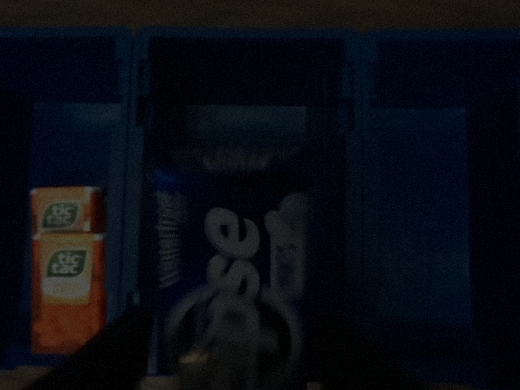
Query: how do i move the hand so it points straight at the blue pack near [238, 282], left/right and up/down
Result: Right 0.0 inches, up 0.6 inches
